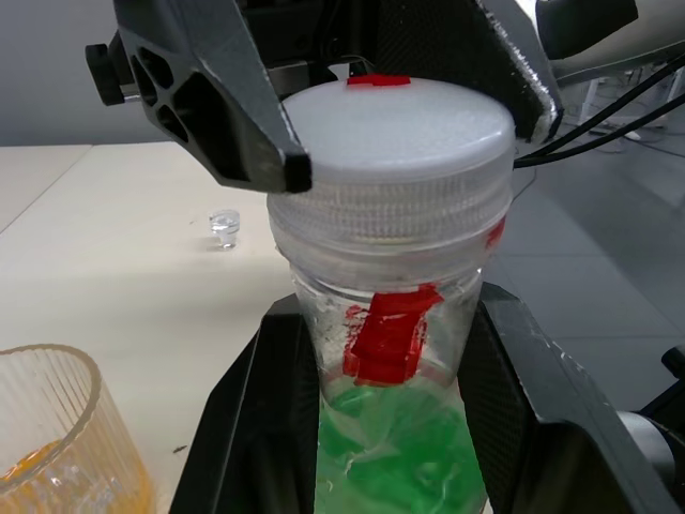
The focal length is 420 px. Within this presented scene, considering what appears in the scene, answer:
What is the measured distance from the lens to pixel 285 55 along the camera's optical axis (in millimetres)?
113

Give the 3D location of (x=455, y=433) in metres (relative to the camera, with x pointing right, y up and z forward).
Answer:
(0.023, -0.035, 0.083)

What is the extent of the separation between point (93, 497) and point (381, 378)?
0.475 feet

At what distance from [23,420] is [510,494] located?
19.9 cm

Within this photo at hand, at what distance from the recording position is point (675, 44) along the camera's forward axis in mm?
210

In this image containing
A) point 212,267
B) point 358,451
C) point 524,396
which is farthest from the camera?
point 212,267

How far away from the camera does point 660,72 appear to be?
0.228 metres

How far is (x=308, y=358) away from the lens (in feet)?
0.234

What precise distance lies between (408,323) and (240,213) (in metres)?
0.410

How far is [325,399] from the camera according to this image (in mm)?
82

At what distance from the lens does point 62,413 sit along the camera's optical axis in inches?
7.34

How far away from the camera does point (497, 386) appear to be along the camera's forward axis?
0.063 metres

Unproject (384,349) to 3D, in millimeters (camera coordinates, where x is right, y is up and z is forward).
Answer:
(7, -14, 64)

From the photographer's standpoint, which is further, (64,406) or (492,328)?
(64,406)

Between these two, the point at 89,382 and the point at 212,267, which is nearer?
the point at 89,382

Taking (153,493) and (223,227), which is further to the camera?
(223,227)

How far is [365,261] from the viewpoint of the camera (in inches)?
2.17

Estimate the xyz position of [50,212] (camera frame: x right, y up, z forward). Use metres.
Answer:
(-0.309, 0.047, 0.449)

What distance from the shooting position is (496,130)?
0.059m

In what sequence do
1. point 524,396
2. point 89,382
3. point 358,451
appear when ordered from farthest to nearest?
point 89,382 → point 358,451 → point 524,396

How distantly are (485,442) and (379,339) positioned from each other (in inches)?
0.99

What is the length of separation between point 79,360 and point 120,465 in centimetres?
4.5

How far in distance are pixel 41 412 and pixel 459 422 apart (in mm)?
185
